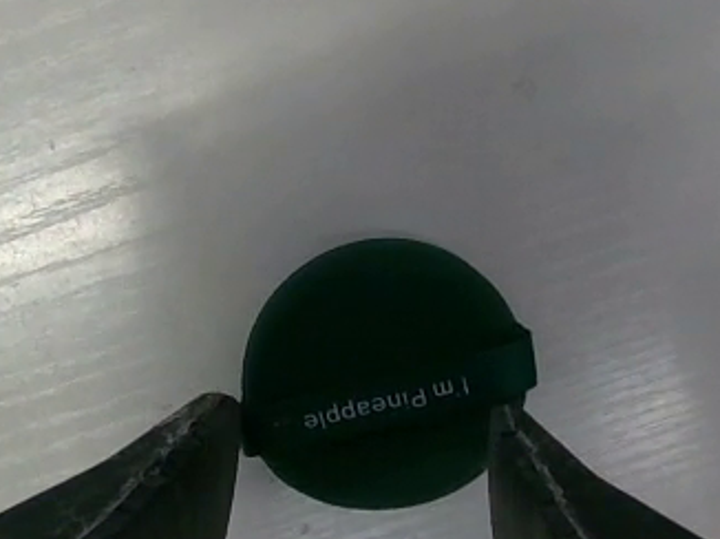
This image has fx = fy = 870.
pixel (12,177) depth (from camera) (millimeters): 150
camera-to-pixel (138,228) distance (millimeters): 153
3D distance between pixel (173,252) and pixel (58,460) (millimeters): 45
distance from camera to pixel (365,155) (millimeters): 154
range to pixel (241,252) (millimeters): 156
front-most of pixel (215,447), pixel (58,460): pixel (215,447)
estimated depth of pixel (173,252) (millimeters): 155
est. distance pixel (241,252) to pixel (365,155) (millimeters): 28
